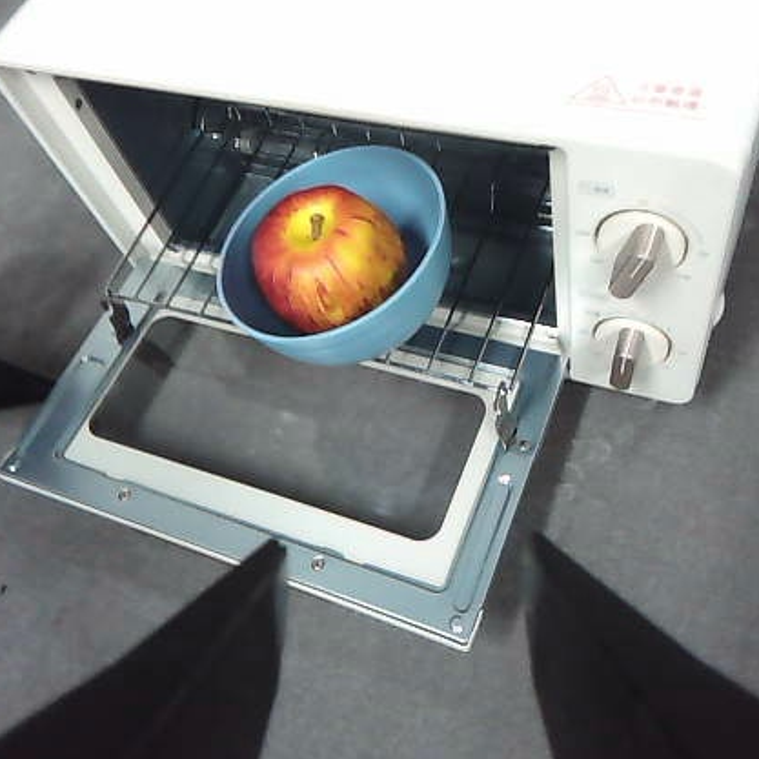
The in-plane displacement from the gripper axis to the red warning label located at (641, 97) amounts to 3.5 inches right and 2.2 inches up.
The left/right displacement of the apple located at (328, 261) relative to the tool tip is 1.3 inches left.
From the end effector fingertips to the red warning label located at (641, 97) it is 9.5 inches.
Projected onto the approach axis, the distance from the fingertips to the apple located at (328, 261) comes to 10.8 inches.
